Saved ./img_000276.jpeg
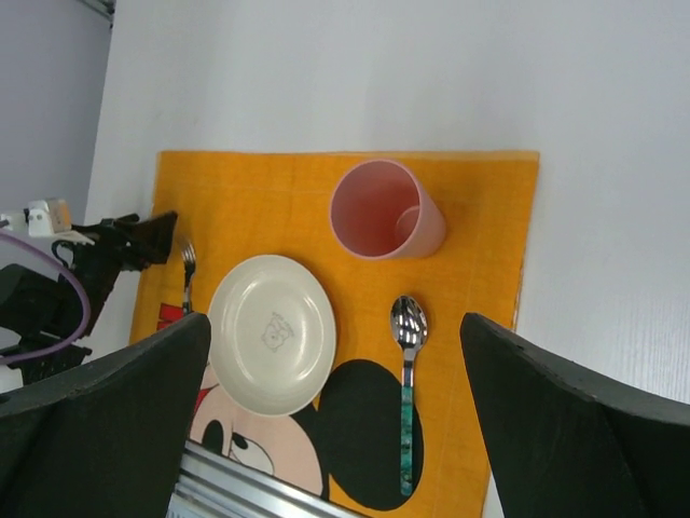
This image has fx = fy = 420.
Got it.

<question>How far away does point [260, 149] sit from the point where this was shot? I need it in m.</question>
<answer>Somewhere near 0.588 meters.</answer>
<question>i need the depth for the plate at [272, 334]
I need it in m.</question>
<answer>Maybe 0.549 meters.</answer>
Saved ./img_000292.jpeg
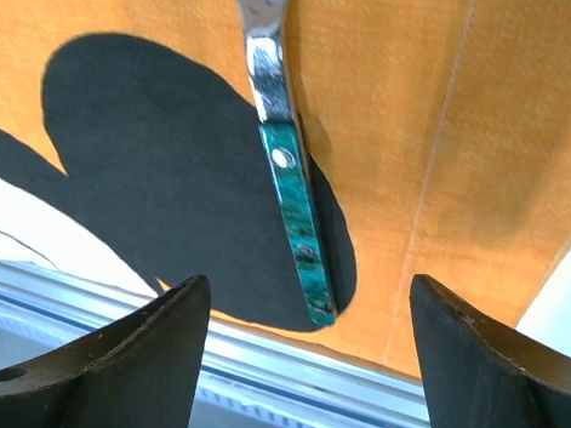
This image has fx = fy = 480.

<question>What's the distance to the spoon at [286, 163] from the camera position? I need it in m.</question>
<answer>The spoon at [286, 163] sits about 0.151 meters away.</answer>
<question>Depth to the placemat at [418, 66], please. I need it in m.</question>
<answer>I'd say 0.119 meters.</answer>
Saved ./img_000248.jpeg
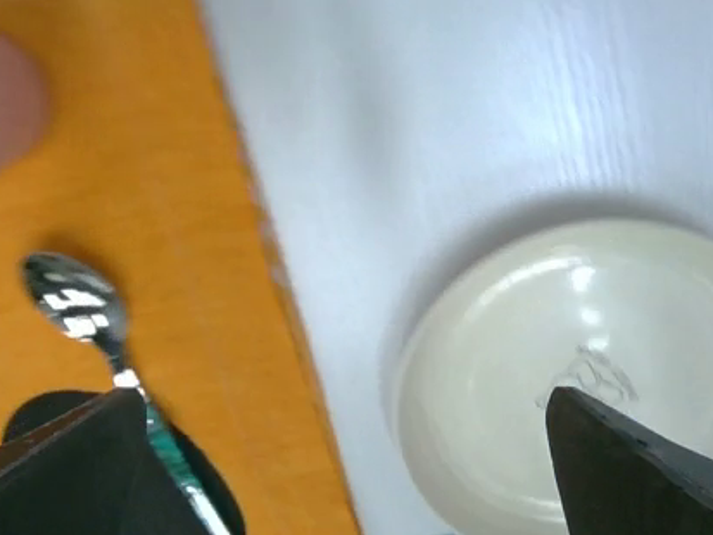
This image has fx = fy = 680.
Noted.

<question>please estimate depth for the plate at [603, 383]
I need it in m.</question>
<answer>About 0.348 meters from the camera.</answer>
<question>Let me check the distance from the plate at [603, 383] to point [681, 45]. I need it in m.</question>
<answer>0.166 meters or so.</answer>
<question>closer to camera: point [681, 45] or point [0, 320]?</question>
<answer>Going with point [681, 45].</answer>
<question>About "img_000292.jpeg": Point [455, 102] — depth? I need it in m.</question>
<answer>Estimated at 0.122 meters.</answer>
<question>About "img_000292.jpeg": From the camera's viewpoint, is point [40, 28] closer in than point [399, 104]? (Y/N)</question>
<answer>N.</answer>
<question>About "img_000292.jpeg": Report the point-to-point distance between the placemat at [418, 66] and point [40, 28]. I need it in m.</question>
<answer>It comes to 0.123 meters.</answer>
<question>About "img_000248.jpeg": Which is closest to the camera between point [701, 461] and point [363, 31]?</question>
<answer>point [701, 461]</answer>
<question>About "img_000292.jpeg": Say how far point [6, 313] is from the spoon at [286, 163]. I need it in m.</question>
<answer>My estimate is 0.341 meters.</answer>
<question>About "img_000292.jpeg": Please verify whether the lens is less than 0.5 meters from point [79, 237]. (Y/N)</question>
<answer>Y.</answer>
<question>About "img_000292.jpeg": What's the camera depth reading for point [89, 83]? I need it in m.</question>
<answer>The camera is 0.171 meters from point [89, 83].</answer>
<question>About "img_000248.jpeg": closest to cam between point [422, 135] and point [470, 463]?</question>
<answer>Point [422, 135] sits closer.</answer>
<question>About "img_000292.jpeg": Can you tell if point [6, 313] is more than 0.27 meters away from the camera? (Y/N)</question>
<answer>Y.</answer>
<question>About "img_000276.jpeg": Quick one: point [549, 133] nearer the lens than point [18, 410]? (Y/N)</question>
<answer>N.</answer>
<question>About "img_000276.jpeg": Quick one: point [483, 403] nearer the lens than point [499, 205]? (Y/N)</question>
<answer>Y.</answer>
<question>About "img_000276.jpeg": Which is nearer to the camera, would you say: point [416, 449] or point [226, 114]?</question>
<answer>Point [416, 449] sits closer.</answer>
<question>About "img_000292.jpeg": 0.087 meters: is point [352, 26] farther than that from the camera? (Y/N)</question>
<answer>Y.</answer>
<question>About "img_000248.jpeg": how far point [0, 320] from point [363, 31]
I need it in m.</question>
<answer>Around 0.241 meters, point to point.</answer>
